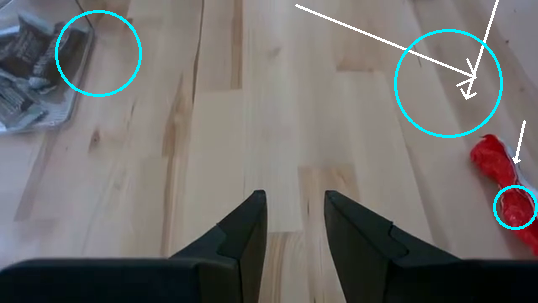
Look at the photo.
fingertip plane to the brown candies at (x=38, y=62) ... 17.1 cm.
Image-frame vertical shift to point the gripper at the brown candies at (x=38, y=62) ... Up.
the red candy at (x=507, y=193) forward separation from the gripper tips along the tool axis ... 5.8 cm.
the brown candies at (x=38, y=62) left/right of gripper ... Left.
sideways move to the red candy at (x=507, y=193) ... Right by 14.1 cm.
